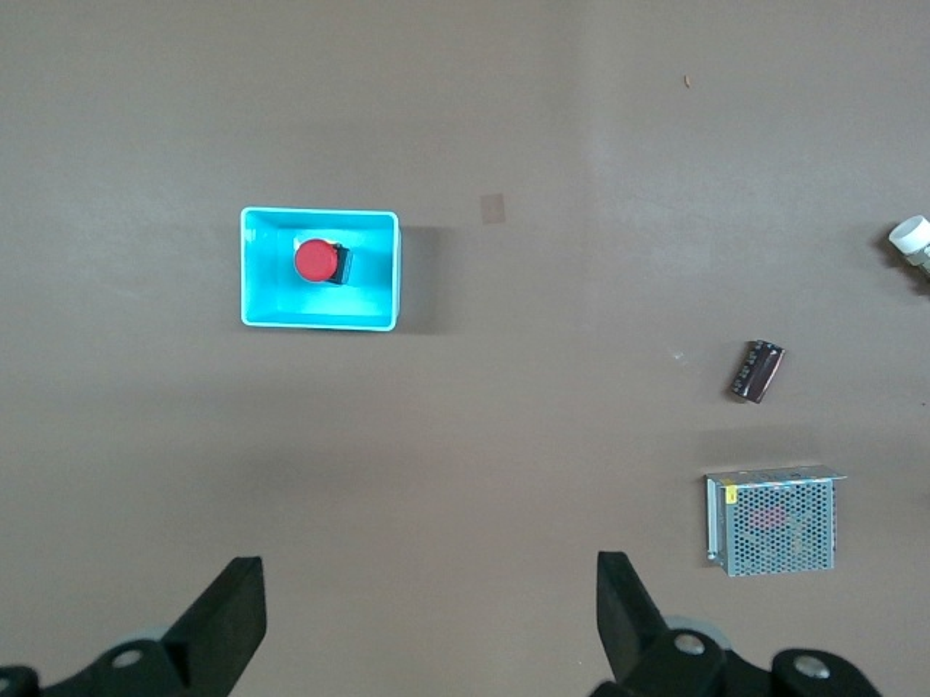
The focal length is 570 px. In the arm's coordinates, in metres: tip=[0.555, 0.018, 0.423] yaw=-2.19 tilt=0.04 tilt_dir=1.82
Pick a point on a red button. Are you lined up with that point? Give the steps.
Red button: pixel (317, 260)
Spot straight below the gripper: (471, 364)
Error right in the picture ~ -0.134 m
Error up in the picture ~ 0.107 m
Picture right, in the arm's axes = (cos(yaw), sin(yaw)) = (cos(-2.19), sin(-2.19)) = (-0.580, -0.814)
Picture up, in the arm's axes = (-sin(yaw), cos(yaw)) = (0.814, -0.580)
Move = error right * picture right + error up * picture up = -0.134 * (-0.580, -0.814) + 0.107 * (0.814, -0.580) = (0.165, 0.047) m
New position = tip + move = (0.555, 0.018) + (0.165, 0.047) = (0.720, 0.065) m
Distance to move = sqrt(0.165**2 + 0.047**2) = 0.172 m
Lined up (within 0.02 m)? 0.172 >= 0.02, so no
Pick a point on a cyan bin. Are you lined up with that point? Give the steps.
Cyan bin: pixel (320, 323)
Spot straight below the gripper: (471, 364)
Error right in the picture ~ -0.140 m
Error up in the picture ~ 0.050 m
Picture right, in the arm's axes = (cos(yaw), sin(yaw)) = (cos(-2.19), sin(-2.19)) = (-0.580, -0.814)
Picture up, in the arm's axes = (-sin(yaw), cos(yaw)) = (0.814, -0.580)
Move = error right * picture right + error up * picture up = -0.140 * (-0.580, -0.814) + 0.050 * (0.814, -0.580) = (0.122, 0.085) m
New position = tip + move = (0.555, 0.018) + (0.122, 0.085) = (0.677, 0.103) m
Distance to move = sqrt(0.122**2 + 0.085**2) = 0.149 m
Lined up (within 0.02 m)? 0.149 >= 0.02, so no
